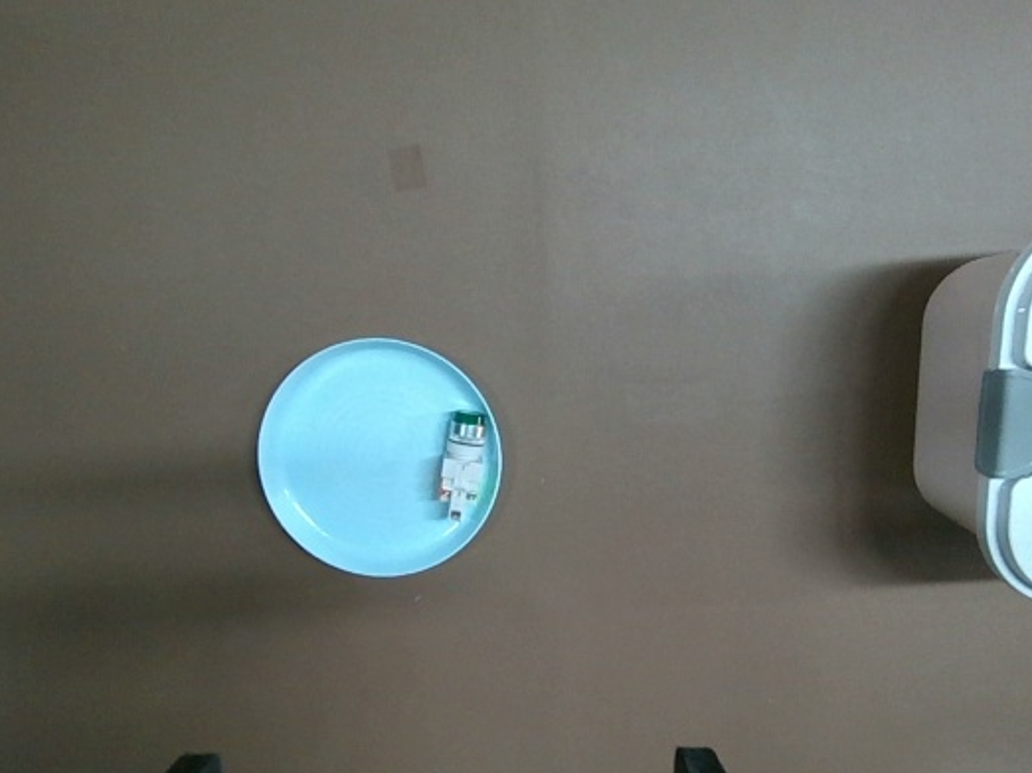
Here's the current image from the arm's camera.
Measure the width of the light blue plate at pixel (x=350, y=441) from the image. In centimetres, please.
18.5 centimetres
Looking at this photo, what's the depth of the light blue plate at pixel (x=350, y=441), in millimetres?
594 millimetres
